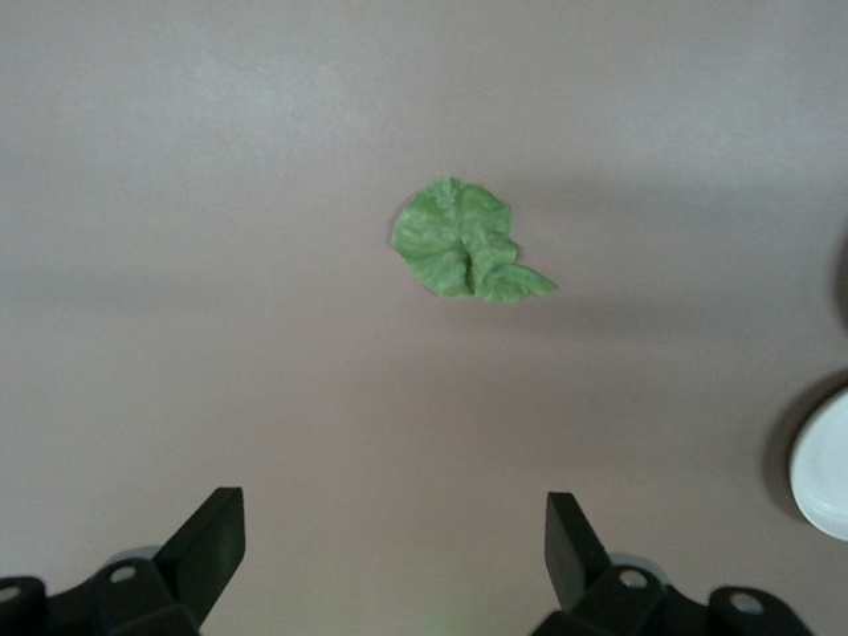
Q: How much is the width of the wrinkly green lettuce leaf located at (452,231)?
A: 92 millimeters.
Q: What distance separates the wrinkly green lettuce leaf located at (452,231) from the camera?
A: 448 millimeters.
